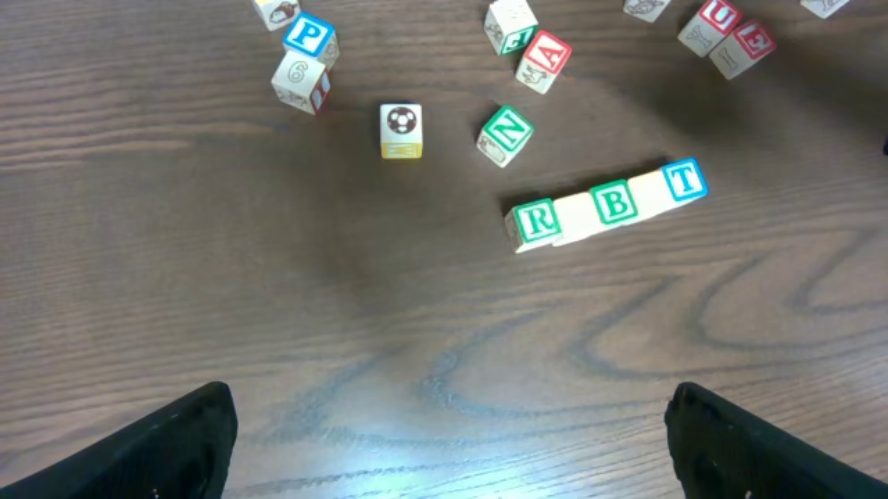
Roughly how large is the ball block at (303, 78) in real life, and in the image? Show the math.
True size ≈ 3.7 cm
Edges: (291, 104), (313, 60)
Size in the image = sqrt((313 - 291)^2 + (104 - 60)^2) = 49 px
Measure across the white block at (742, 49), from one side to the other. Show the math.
True size ≈ 3.1 cm
Edges: (731, 34), (753, 64)
Size in the image = sqrt((753 - 731)^2 + (64 - 34)^2) = 37 px
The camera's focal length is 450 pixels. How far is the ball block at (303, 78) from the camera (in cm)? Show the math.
Distance from the camera = focal length * true size / size in the image = 450 * 3.7 / 49 = 34.0 cm
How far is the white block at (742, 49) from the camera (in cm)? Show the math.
Distance from the camera = focal length * true size / size in the image = 450 * 3.1 / 37 = 37.7 cm
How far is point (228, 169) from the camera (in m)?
0.336
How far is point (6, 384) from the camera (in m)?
0.295
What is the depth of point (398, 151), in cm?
33.5
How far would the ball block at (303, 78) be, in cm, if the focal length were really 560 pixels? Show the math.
Distance from the camera = focal length * true size / size in the image = 560 * 3.7 / 49 = 42.3 cm
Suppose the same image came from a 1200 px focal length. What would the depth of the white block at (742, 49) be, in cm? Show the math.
Distance from the camera = focal length * true size / size in the image = 1200 * 3.1 / 37 = 100.5 cm
